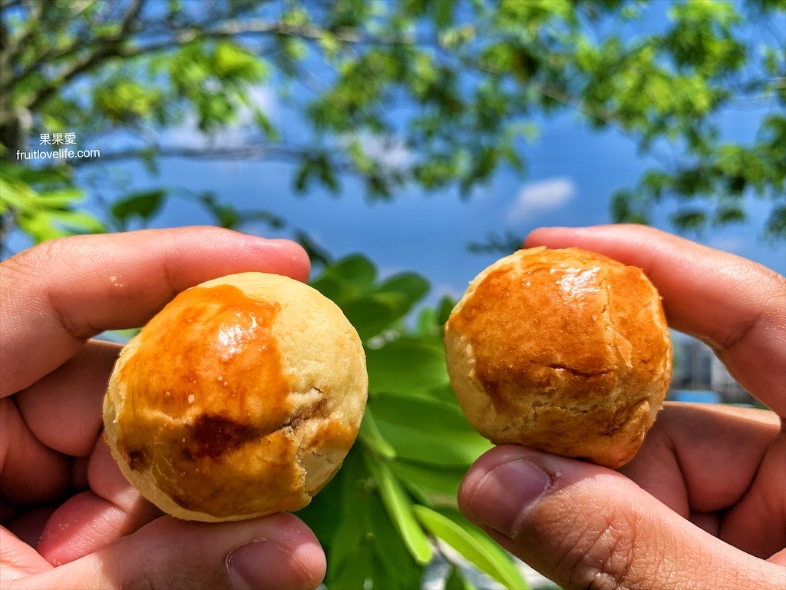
Prompt: Is the spot at [234, 419] less than 0.1 meters away from where the picture was taken?
[1] Yes
[2] No
Response: 2

Prompt: What depth does the camera see the spot at [404, 394] at?
[1] 0.280 meters
[2] 0.176 meters
Response: 2

Prompt: camera to the round pastry @ [238, 399] distance pls
[1] 0.264 meters
[2] 0.128 meters
Response: 2

Prompt: How far is the spot at [280, 489] from me, looking through this camera?
[1] 0.065 meters
[2] 0.132 meters
Response: 2

